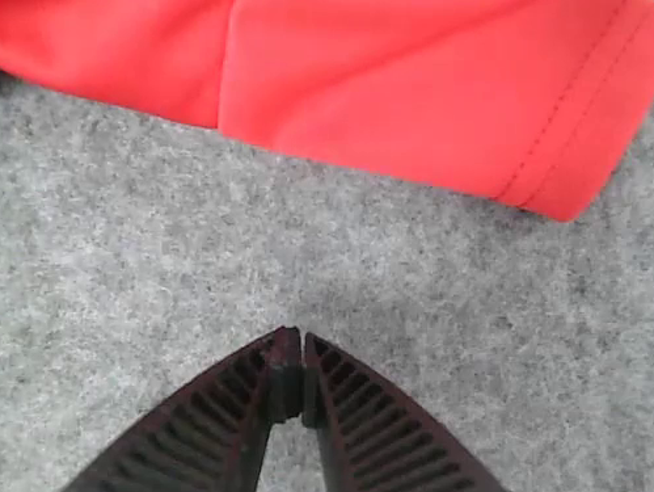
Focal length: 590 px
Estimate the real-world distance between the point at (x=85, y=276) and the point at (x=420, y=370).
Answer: 8.2 centimeters
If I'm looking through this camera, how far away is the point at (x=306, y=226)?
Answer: 14.2 centimeters
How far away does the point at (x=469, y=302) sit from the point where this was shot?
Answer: 13.8 centimeters
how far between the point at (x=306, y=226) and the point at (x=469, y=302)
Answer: 4.3 centimeters
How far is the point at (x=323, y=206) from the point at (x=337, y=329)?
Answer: 3.0 centimeters
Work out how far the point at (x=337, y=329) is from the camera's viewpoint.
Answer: 13.8 centimeters
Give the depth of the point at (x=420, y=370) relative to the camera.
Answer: 13.7 centimeters
